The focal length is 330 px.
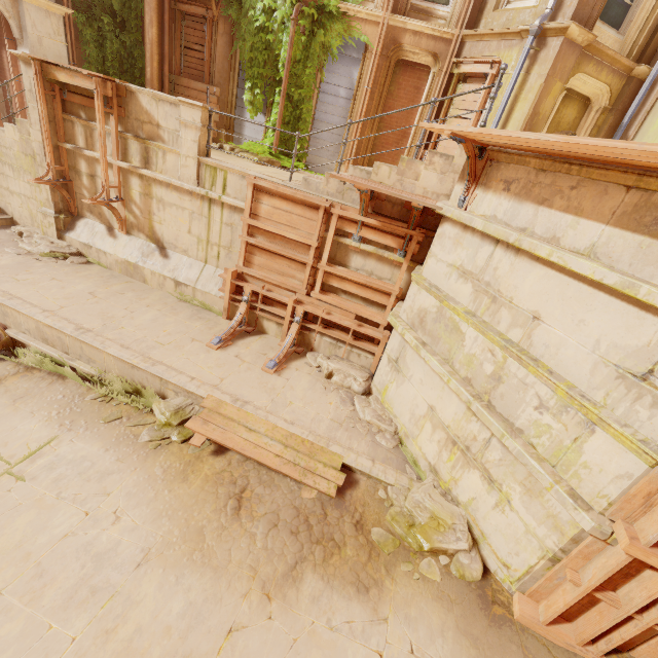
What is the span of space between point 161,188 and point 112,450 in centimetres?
622

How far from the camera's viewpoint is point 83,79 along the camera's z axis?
734 centimetres

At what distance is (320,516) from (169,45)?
15.3 metres

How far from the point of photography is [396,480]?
5523 mm

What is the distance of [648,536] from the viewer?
2977mm

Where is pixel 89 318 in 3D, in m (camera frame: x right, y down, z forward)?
(-5.28, -0.24, 7.26)

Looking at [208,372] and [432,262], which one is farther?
[208,372]

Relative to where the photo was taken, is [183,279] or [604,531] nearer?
[604,531]

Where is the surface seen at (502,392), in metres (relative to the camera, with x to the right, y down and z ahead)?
(2.32, 0.85, 4.41)

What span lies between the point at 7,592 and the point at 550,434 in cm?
644

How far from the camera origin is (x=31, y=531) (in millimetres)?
4348

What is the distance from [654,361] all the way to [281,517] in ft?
15.6

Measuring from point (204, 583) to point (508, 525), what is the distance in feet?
12.8

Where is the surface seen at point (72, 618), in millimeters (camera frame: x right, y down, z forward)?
(-2768, 3124, 3551)

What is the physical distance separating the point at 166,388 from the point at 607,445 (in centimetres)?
675

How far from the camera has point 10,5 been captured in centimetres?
965

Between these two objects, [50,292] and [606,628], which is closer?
[606,628]

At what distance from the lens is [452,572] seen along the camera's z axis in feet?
14.5

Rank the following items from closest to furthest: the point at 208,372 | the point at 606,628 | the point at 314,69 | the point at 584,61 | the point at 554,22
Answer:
the point at 606,628
the point at 208,372
the point at 554,22
the point at 584,61
the point at 314,69

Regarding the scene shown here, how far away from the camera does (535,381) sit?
402 cm

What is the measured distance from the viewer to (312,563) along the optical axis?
432 cm

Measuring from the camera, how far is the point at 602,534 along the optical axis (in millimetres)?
3270

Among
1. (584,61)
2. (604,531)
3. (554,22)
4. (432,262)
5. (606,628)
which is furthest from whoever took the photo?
(584,61)
